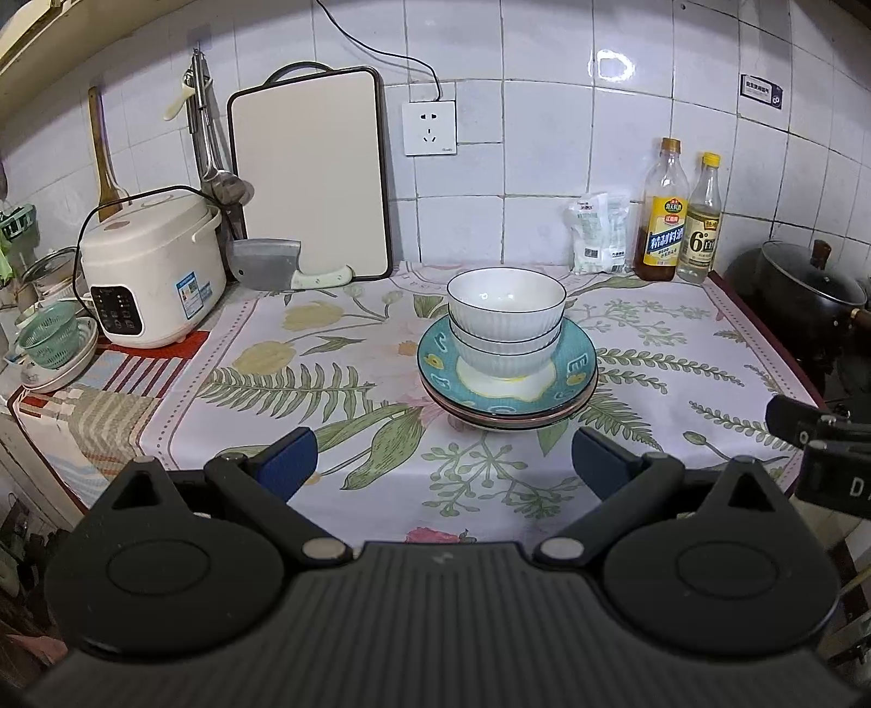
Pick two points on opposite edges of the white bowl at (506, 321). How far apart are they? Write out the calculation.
Real size: about 11.0 cm
Edges: (448, 302), (563, 306)
Size in pixels = sqrt((563 - 448)^2 + (306 - 302)^2) = 115 px
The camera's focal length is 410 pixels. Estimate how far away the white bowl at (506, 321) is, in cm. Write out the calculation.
Depth = focal length * real size / size in pixels = 410 * 11.0 / 115 = 39.2 cm
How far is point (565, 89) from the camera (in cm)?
55.5
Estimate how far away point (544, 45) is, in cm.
51.4
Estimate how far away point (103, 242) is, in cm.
44.0
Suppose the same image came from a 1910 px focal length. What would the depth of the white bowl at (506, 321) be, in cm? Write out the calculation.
Depth = focal length * real size / size in pixels = 1910 * 11.0 / 115 = 182.7 cm
